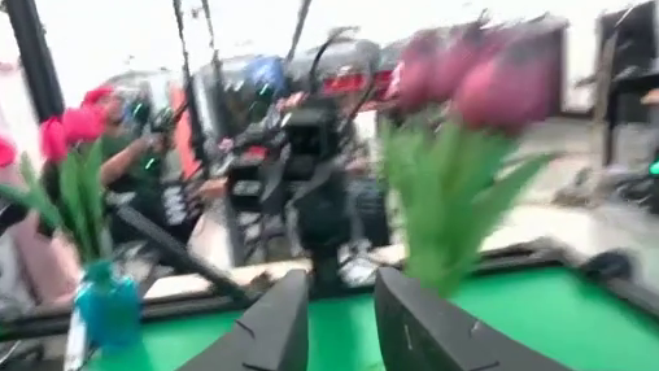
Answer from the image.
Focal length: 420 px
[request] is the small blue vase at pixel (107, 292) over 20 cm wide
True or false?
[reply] False
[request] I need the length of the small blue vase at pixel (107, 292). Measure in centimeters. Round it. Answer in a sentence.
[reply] I'd say 13 cm.
